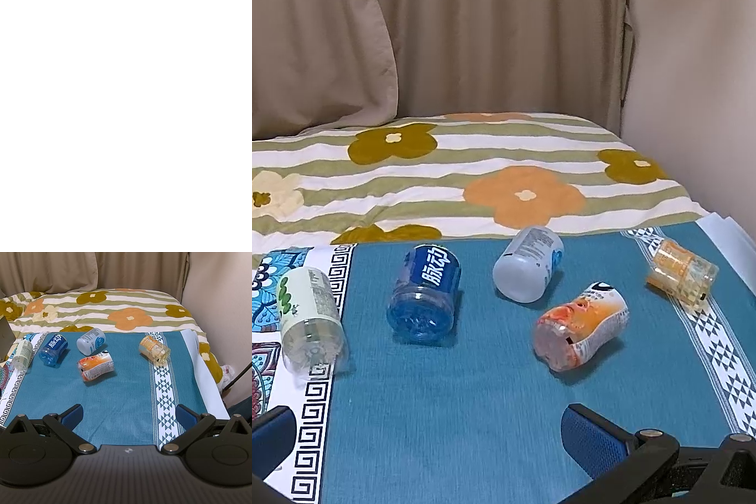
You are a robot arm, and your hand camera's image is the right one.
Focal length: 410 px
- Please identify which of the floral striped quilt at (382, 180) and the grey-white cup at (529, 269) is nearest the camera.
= grey-white cup
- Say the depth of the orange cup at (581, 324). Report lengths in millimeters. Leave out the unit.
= 364
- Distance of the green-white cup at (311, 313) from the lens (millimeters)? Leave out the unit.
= 344
